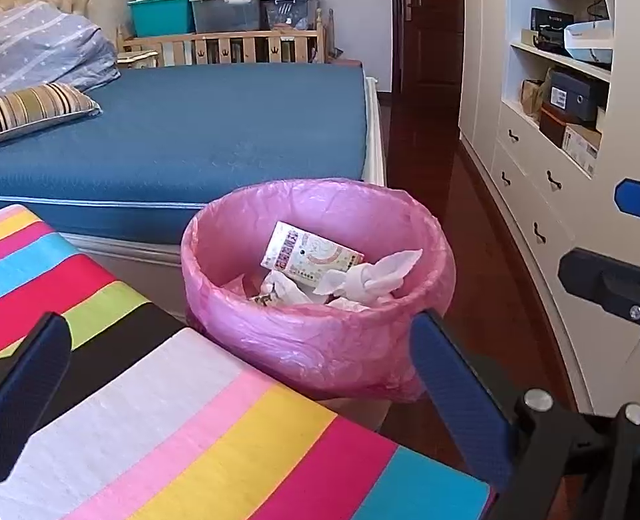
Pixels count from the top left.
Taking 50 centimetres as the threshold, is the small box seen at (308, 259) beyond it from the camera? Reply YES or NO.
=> NO
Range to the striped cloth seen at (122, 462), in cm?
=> 19.2 centimetres
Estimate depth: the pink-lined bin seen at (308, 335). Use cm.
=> 26.0 centimetres
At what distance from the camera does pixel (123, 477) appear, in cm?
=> 18.5 centimetres
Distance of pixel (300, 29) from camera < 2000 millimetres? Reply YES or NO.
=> NO
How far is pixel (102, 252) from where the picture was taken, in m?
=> 0.925 metres
